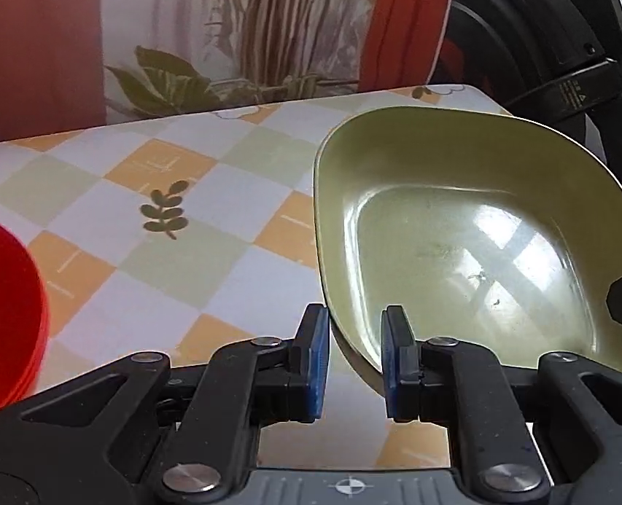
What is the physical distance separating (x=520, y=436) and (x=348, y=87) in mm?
594

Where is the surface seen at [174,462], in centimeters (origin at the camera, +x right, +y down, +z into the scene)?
(-1.8, 2.8, 6.6)

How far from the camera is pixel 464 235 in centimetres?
22.6

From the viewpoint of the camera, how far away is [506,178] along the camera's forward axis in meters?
0.243

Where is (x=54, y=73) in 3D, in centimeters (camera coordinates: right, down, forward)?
(-24.2, -15.9, 44.9)

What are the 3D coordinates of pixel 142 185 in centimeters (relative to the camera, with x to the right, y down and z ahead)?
(-11.1, -4.2, 34.4)

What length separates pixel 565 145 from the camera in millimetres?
231

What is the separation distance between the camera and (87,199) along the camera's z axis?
327mm

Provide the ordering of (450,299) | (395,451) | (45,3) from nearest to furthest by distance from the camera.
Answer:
(450,299) → (395,451) → (45,3)

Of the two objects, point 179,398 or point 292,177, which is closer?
point 179,398

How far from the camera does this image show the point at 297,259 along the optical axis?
1.062 ft

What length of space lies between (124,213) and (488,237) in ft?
0.712

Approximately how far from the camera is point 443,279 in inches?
8.24

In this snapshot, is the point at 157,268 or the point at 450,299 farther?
the point at 157,268

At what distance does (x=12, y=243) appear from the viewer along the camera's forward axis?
0.224m

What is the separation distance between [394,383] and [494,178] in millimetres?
161

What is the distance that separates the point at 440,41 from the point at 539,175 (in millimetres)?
445

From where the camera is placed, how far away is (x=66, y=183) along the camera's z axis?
0.335 m

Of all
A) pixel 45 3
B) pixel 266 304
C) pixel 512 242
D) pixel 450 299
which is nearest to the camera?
pixel 450 299

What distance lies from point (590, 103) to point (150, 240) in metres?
0.530

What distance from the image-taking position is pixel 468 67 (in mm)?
715

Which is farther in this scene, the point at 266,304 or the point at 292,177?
the point at 292,177

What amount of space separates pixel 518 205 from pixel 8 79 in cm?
44.1
